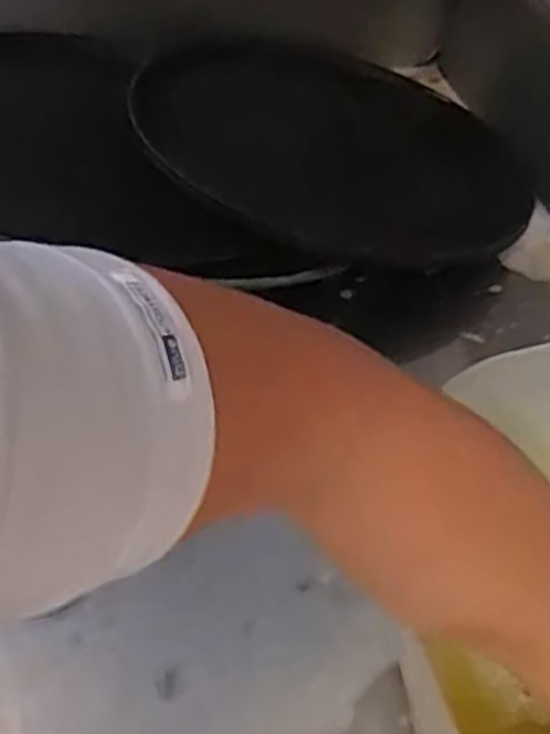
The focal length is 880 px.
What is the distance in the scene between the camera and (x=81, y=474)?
0.21 meters

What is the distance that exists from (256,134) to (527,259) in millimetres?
304

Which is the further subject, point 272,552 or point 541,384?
point 272,552

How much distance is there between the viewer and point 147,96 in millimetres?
853

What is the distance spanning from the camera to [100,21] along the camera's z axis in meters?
0.91

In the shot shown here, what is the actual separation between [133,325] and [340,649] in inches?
14.55

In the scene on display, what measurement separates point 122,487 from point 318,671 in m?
0.35

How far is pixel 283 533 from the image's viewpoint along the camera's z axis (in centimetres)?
58.1

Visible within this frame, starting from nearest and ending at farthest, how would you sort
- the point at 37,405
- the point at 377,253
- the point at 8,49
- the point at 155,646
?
1. the point at 37,405
2. the point at 155,646
3. the point at 377,253
4. the point at 8,49

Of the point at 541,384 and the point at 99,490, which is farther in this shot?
the point at 541,384

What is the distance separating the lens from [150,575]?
0.56m

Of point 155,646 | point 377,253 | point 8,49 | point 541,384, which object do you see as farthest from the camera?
point 8,49

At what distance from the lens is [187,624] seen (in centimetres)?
54.4

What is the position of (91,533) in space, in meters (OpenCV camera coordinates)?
(-0.045, 0.040, 0.218)

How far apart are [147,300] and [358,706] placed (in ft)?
1.19

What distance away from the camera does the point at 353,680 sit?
1.749 ft

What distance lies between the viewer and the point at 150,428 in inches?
8.95

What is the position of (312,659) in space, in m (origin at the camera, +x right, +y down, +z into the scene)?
(0.022, 0.172, 0.539)

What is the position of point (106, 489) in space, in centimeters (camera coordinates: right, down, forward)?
(-4.1, 3.0, 21.8)

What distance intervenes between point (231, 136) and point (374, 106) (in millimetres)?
153

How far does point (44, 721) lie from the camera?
50.7 cm

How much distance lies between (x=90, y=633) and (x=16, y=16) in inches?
25.34
